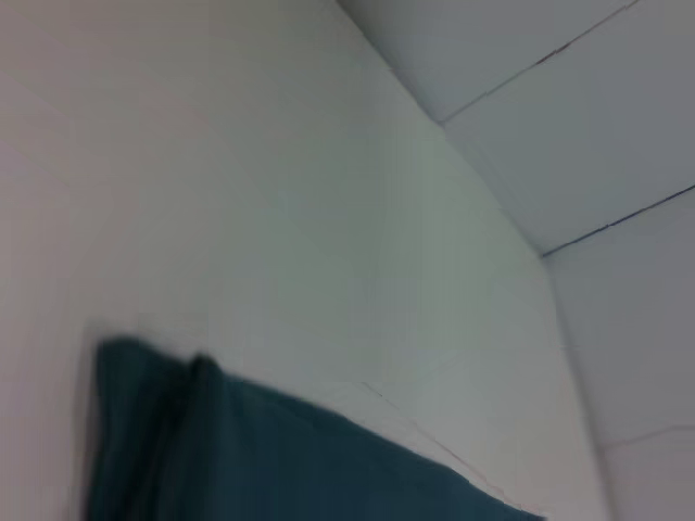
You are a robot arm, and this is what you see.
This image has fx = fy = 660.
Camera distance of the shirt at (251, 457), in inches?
Estimated at 13.7 in.
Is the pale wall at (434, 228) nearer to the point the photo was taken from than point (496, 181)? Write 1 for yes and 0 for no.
1
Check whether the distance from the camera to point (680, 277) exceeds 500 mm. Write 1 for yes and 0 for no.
1
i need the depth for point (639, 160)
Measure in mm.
I'd estimate 1061 mm.
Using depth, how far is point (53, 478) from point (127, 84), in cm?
It's about 24.1 cm.
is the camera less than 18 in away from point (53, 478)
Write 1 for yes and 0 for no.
1
